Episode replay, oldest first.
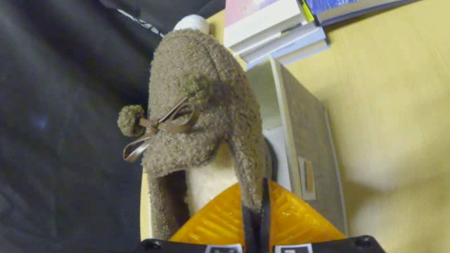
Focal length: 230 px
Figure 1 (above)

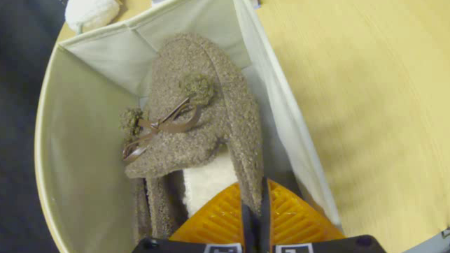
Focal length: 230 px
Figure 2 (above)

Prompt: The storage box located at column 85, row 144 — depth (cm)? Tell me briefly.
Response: I'd say 19.5 cm.

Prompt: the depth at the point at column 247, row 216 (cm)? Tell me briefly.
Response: 10.8 cm from the camera.

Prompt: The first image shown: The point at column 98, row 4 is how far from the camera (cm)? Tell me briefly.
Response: Roughly 66.4 cm.

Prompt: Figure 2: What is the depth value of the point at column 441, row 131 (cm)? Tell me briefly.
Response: Somewhere near 21.8 cm.

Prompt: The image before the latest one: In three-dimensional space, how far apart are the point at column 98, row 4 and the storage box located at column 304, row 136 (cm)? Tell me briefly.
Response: About 90.7 cm apart.

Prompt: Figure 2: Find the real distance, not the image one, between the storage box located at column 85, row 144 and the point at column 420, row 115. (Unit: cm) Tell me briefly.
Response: I'd say 40.9 cm.

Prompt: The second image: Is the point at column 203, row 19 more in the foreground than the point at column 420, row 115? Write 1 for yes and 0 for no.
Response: 1

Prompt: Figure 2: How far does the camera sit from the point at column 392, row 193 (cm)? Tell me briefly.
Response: The camera is 22.6 cm from the point at column 392, row 193.

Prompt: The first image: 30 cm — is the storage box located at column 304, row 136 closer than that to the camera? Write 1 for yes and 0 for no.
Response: 1

